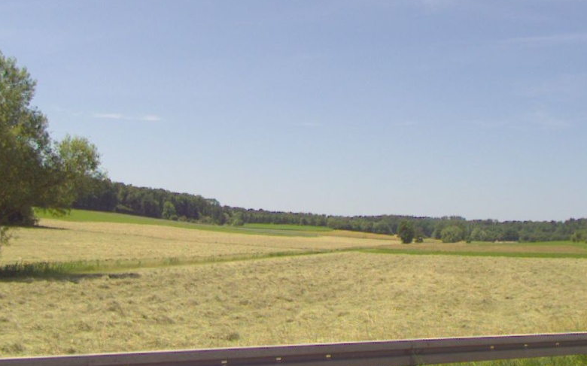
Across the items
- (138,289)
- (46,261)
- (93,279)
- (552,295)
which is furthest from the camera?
(46,261)

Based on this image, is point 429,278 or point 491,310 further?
point 429,278

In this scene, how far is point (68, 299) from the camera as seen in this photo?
30636 millimetres

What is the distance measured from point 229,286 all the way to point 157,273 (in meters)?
8.60

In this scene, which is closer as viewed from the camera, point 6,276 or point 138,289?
point 138,289

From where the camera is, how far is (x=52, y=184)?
5075 centimetres

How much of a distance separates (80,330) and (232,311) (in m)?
8.47

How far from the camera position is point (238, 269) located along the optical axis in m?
58.4

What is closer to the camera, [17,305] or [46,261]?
[17,305]

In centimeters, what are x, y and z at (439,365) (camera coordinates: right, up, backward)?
(219, -266, -1123)

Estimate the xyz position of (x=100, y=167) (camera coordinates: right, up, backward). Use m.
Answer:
(-13.17, 1.02, -49.70)

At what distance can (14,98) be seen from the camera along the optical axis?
4863 cm

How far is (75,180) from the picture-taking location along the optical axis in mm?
49738

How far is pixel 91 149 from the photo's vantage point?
4875cm

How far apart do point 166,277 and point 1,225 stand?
12.2 m

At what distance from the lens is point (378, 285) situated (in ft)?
164

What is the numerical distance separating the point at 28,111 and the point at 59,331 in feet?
94.2

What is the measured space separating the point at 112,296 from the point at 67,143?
1888 centimetres

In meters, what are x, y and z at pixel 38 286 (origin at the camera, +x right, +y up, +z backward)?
(-12.43, -4.82, -34.70)

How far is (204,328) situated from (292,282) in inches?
903

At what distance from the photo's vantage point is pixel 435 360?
11.2m

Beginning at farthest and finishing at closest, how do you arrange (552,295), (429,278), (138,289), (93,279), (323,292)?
1. (429,278)
2. (552,295)
3. (323,292)
4. (93,279)
5. (138,289)

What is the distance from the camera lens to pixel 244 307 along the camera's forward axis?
106ft
